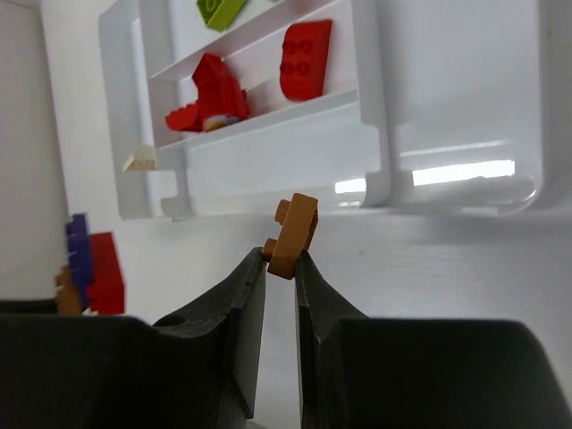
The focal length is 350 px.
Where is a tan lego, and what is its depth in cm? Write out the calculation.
Position in the image: (297, 214)
Edge pixels: (277, 274), (304, 195)
Size in the image = √((304 - 277)² + (274 - 195)²) = 83 px
Physical size ≈ 3.3 cm
Distance from the camera = focal length · physical size / size in the image = 350 · 3.3 / 83 = 13.9 cm
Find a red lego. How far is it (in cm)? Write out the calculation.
Position in the image: (307, 39)
Edge pixels: (283, 56), (326, 62)
Size in the image = √((326 - 283)² + (62 - 56)²) = 43 px
Physical size ≈ 3.5 cm
Distance from the camera = focal length · physical size / size in the image = 350 · 3.5 / 43 = 28.5 cm
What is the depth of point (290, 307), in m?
0.331
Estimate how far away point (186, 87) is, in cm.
39.8
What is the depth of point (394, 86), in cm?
24.1
